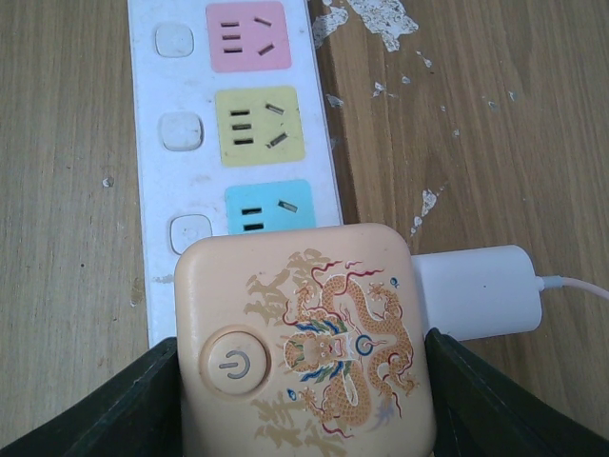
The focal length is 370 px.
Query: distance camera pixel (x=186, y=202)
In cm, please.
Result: About 14.2 cm from the camera.
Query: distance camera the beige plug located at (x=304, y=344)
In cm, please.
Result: About 8.0 cm from the camera.
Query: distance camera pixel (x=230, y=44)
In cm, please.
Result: About 15.7 cm from the camera.
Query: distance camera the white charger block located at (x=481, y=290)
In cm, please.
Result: About 10.5 cm from the camera.
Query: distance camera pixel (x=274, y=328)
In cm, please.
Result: About 8.0 cm from the camera.
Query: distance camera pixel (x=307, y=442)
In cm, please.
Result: About 7.6 cm from the camera.
